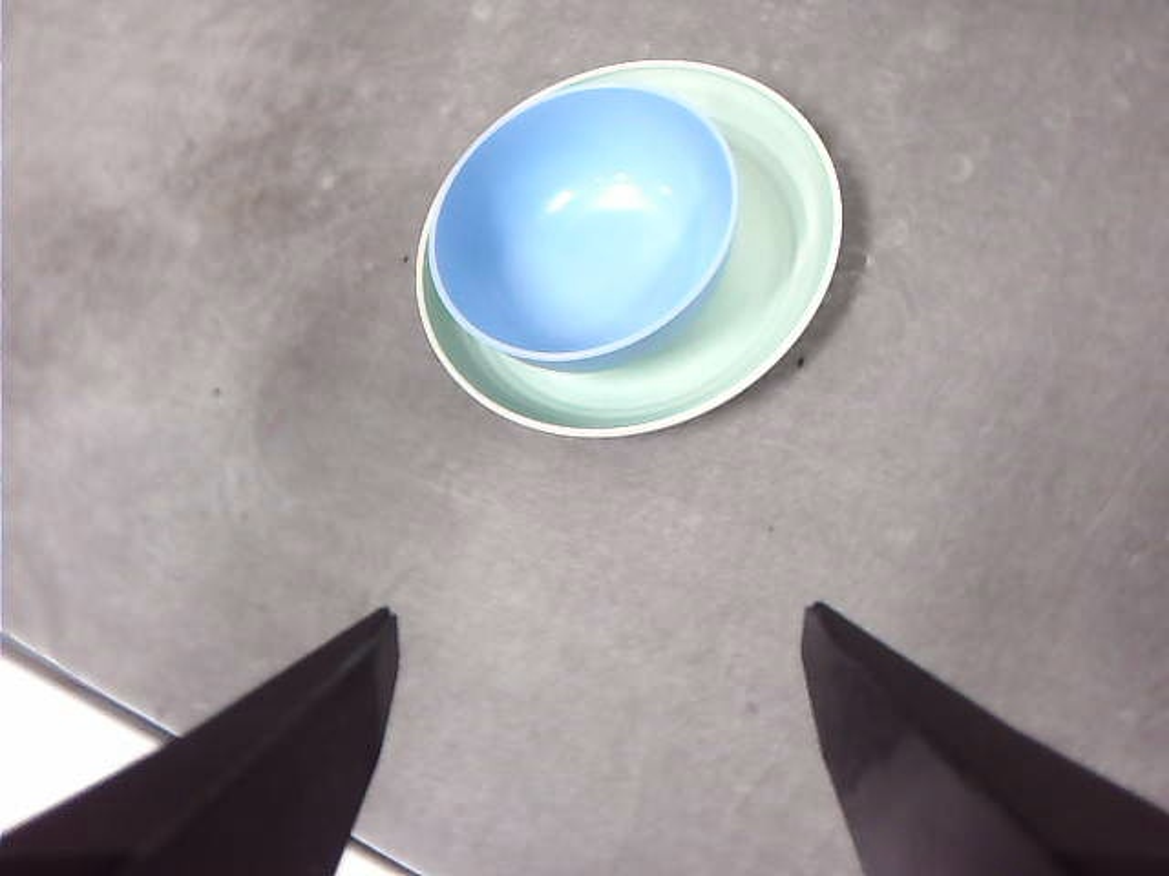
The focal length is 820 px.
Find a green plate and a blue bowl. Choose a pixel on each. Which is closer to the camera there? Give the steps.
Green plate: at (753, 318), depth: about 37.4 cm
Blue bowl: at (587, 219), depth: about 41.7 cm
Compare the depths: 37.4 < 41.7
Answer: green plate
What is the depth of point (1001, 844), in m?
0.07
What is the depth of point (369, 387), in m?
0.42
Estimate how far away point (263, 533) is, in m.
0.40
